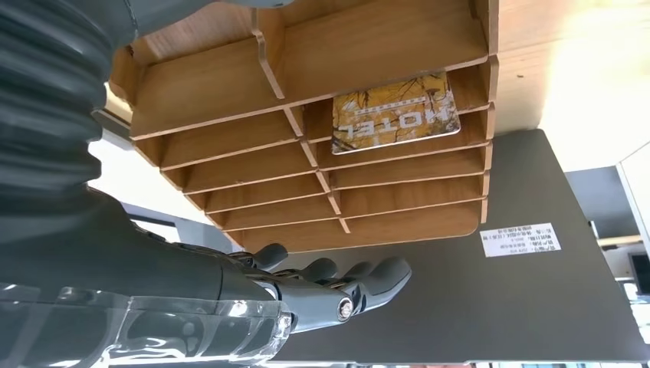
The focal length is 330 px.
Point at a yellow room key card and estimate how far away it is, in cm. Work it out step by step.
Location: (400, 113)
Edges: (333, 123), (454, 102)
Apparent span = √((454 - 333)² + (123 - 102)²) = 123 px
Real span ≈ 5.2 cm
Distance = focal length × real span / apparent span = 330 × 5.2 / 123 = 14.0 cm
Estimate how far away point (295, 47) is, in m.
0.174
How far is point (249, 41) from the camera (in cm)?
18.6
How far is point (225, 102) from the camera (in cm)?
17.8
